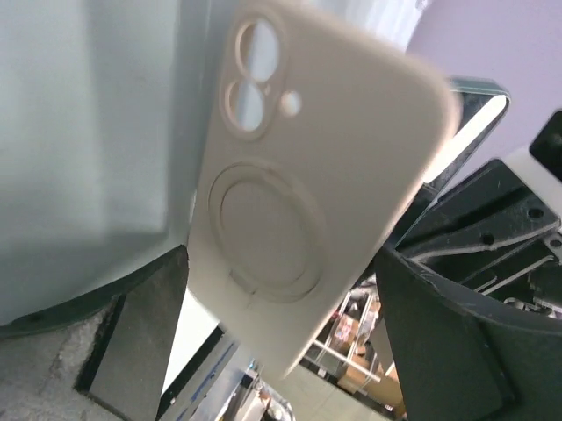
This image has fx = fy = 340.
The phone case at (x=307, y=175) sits 4.9 centimeters from the gripper's fingertips.
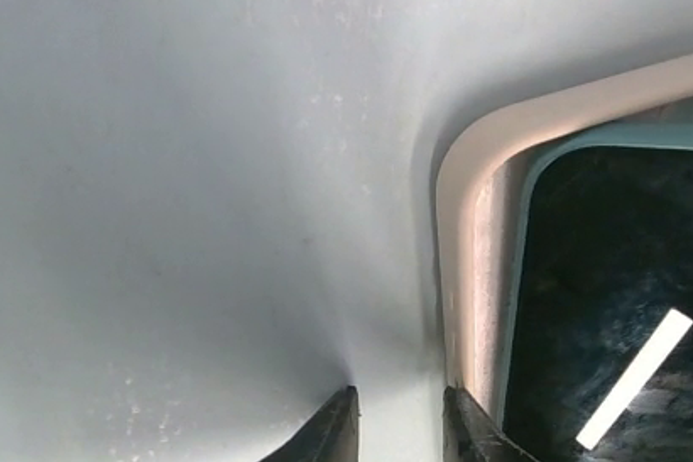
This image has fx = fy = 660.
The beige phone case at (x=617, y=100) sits 7.7 centimeters from the gripper's fingertips.
